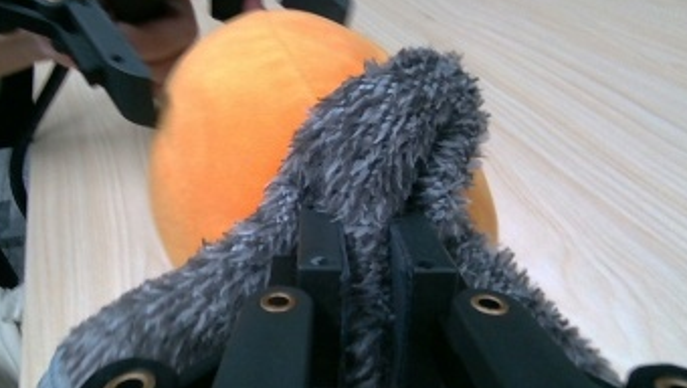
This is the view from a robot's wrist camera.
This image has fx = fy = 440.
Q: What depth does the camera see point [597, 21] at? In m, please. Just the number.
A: 0.356
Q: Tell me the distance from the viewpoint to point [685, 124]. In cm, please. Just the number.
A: 26.4
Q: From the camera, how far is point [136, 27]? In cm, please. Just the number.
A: 20.4
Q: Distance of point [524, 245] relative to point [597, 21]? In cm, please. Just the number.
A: 24.0
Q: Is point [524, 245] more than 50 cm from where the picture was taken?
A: Nope.
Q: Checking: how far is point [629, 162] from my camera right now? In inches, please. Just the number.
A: 9.7
